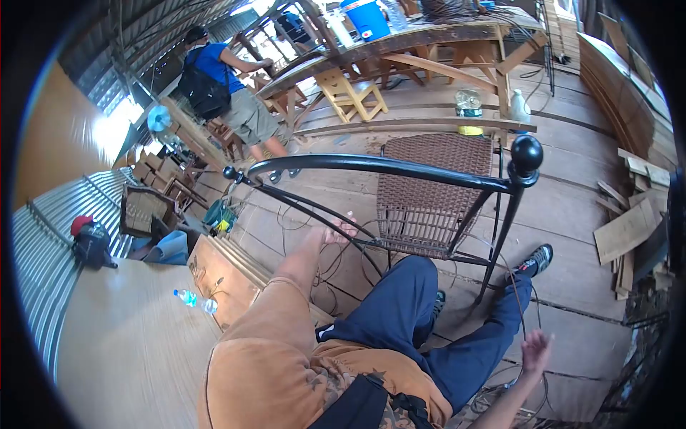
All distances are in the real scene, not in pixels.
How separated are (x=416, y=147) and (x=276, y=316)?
64.4 centimetres

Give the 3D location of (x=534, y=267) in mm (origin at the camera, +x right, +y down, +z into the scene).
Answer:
(722, 179, 616)

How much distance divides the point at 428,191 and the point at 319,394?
555 millimetres

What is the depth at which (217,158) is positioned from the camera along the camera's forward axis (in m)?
2.486

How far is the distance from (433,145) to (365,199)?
0.725 meters

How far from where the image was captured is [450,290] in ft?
2.738

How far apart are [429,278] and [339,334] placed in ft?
0.855

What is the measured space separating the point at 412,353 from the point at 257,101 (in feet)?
5.614

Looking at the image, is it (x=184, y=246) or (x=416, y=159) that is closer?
(x=416, y=159)

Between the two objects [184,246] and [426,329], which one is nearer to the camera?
[426,329]

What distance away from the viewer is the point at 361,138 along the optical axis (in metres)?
1.649

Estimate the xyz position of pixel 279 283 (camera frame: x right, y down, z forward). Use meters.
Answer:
(-0.112, 0.099, 0.328)

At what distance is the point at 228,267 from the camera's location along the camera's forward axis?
3.588ft

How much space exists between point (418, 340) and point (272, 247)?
45.90 inches

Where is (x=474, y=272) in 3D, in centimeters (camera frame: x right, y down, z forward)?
(54.6, 22.1, 82.7)

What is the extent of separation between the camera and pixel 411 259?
0.530 m

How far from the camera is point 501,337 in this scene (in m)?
0.401

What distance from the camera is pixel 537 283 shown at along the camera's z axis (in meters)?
0.591

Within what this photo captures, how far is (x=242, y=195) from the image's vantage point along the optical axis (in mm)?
2270

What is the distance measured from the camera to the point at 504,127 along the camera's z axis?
846mm
